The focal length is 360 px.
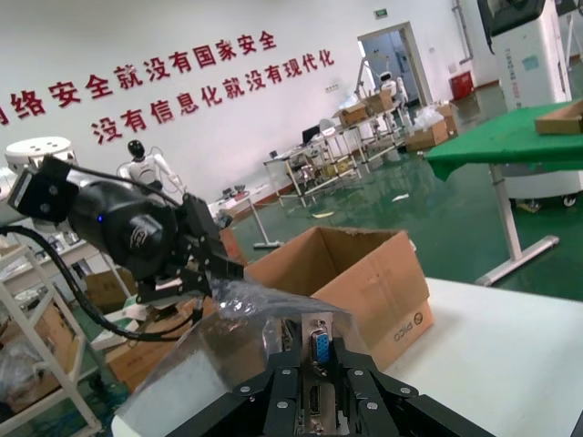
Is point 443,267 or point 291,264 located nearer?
point 291,264

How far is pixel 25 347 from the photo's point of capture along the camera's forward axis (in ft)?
5.115

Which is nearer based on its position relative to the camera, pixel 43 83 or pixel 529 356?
pixel 529 356

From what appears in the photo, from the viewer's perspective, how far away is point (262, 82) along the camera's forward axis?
5245 millimetres

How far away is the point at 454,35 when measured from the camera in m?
6.773

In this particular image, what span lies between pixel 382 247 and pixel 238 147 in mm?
4865

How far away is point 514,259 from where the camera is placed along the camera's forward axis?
1719 mm

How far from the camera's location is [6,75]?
3.899m

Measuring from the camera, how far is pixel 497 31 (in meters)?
2.052

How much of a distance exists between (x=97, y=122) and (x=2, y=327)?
129.93 inches

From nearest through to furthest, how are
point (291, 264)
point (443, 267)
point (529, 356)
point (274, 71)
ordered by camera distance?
point (529, 356)
point (291, 264)
point (443, 267)
point (274, 71)

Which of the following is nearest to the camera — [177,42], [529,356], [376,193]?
[529,356]

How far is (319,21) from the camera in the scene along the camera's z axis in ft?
18.314

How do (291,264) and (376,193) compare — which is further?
(376,193)

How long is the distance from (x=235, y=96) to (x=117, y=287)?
10.209 feet

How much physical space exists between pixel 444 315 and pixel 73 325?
236.4cm

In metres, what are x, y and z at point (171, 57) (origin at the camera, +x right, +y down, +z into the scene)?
(-1.604, -2.147, 4.668)

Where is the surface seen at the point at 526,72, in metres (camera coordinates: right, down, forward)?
(1.334, -0.849, 2.017)

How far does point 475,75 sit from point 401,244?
7613 mm

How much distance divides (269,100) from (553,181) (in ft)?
13.453

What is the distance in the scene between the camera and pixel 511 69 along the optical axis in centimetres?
207.5

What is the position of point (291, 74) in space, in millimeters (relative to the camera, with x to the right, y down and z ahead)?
(-38, -2239, 5437)

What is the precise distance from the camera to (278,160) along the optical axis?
4.536m
